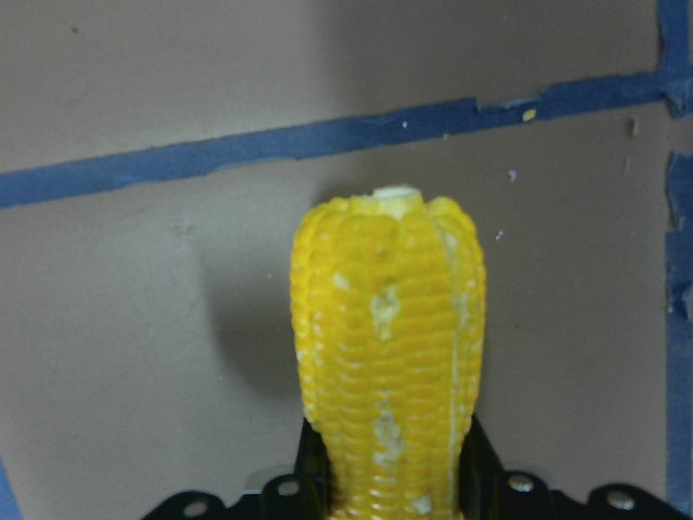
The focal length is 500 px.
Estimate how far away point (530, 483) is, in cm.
11.1
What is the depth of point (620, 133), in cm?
16.0
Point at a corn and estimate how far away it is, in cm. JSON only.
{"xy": [388, 273], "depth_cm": 11.4}
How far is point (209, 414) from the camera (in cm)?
17.2
